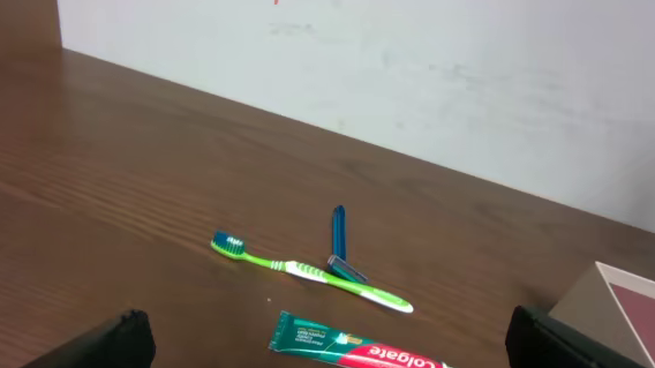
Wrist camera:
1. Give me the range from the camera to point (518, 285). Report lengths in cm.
40.0cm
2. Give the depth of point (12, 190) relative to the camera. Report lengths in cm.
32.7cm
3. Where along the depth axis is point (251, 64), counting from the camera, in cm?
59.2cm
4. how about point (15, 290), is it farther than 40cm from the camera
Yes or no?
no
